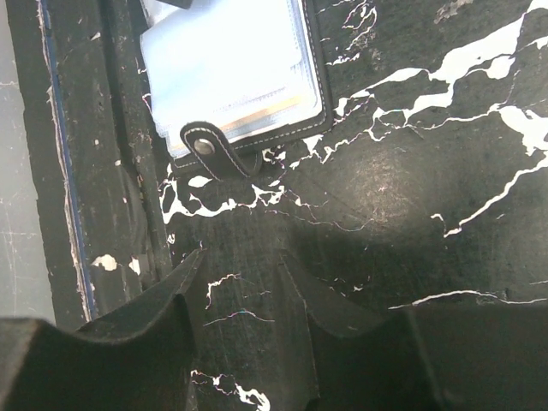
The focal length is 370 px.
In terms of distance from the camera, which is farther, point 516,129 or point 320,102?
point 320,102

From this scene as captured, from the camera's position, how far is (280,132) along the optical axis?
0.186 m

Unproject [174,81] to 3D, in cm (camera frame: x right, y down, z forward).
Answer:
(-5.6, -6.9, 20.2)

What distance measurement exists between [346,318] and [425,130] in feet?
0.322

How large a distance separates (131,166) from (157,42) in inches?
3.41

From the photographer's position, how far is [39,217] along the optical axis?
0.310 m

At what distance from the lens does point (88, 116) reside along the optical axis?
0.272 meters

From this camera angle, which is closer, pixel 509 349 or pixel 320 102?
pixel 509 349

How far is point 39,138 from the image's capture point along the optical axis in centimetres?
30.3

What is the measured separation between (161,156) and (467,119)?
0.167 meters

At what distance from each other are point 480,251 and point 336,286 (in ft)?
0.200

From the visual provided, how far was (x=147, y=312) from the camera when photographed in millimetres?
85

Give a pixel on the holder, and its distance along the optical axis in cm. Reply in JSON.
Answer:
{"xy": [231, 69], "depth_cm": 18.4}

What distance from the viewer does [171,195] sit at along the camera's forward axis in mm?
227

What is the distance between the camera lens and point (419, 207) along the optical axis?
156mm

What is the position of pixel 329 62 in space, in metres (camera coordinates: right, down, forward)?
(0.025, -0.065, 0.172)

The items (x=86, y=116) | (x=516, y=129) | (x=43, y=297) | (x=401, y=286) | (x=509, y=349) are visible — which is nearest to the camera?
(x=509, y=349)

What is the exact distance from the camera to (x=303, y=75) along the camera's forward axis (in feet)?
0.555
